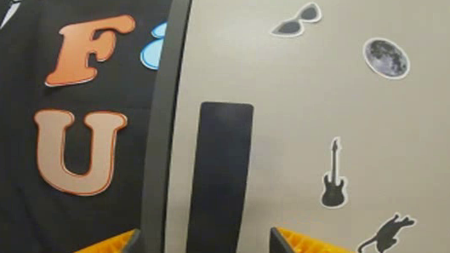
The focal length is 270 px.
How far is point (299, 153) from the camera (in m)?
0.185
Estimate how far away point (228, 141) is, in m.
0.193
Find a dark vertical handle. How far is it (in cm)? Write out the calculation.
Pixel: (225, 118)
Endpoints: (192, 187), (245, 193)
Size in the image = √((245 − 192)² + (193 − 187)²) = 53 px
Actual size ≈ 3.8 cm
Depth = focal length × actual size / size in the image = 270 × 3.8 / 53 = 19.4 cm
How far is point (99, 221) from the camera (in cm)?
72.4
